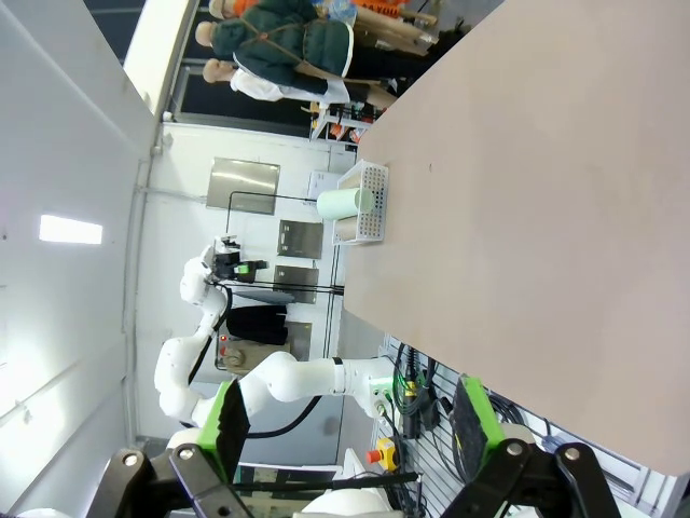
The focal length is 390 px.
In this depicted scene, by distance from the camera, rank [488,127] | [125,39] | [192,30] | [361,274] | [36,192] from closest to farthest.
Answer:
[488,127] < [361,274] < [36,192] < [125,39] < [192,30]

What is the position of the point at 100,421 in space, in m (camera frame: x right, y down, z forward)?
(-2.271, 1.374, 2.958)

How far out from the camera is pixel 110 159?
2.782 meters

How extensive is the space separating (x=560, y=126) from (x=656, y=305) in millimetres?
239

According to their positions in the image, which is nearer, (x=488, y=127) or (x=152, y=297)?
(x=488, y=127)

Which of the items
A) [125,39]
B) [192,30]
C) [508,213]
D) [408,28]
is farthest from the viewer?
[192,30]

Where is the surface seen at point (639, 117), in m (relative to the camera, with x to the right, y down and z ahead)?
(0.279, -0.148, 0.278)

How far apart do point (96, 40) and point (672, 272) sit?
9.881 ft

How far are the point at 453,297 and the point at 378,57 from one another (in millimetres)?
1903

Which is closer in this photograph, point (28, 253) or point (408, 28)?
point (28, 253)

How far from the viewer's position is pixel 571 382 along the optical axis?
0.355 metres

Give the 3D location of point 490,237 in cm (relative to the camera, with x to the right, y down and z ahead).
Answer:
(20.4, -4.9, 53.3)

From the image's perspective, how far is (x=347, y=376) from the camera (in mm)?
1107

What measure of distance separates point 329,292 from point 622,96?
4175mm

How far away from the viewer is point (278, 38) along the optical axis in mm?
1835

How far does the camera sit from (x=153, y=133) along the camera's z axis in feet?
12.445

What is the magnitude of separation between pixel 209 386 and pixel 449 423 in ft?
11.354

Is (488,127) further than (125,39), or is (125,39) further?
(125,39)

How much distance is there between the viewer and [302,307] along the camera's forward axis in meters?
4.378

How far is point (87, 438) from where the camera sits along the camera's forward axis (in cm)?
262.3

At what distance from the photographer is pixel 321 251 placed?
4.409 m

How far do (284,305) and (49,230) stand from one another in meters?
2.723

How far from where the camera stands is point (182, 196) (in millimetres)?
4047
